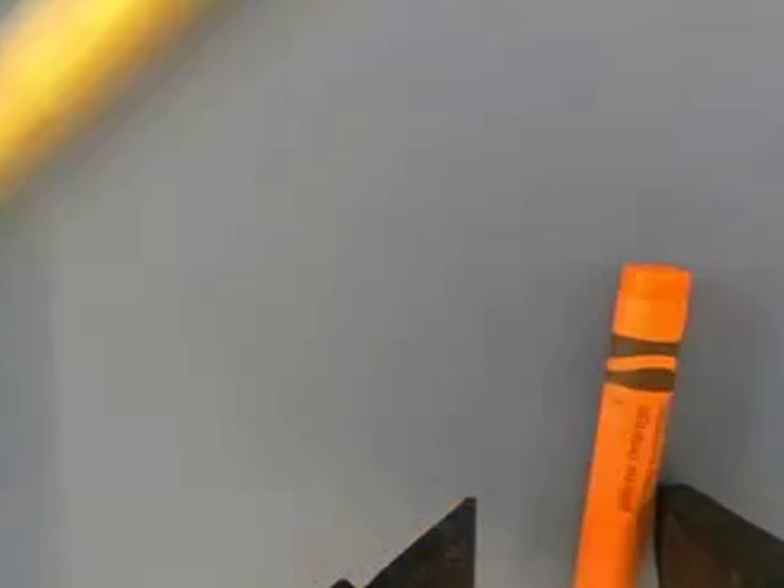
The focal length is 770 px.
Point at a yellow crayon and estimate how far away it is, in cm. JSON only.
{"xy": [46, 67], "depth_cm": 9.8}
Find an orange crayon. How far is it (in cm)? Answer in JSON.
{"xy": [656, 286], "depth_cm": 9.1}
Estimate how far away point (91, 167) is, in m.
0.101
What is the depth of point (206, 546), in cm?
11.6
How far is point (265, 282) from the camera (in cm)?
10.2
